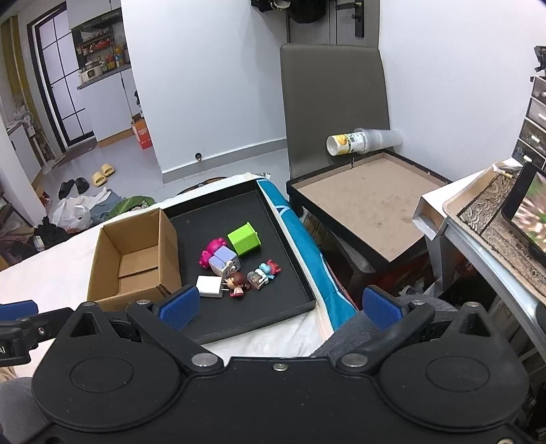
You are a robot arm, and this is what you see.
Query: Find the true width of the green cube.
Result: 5.1 cm
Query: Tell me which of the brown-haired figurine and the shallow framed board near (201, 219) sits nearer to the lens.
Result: the brown-haired figurine
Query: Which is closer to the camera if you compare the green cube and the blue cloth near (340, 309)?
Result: the blue cloth
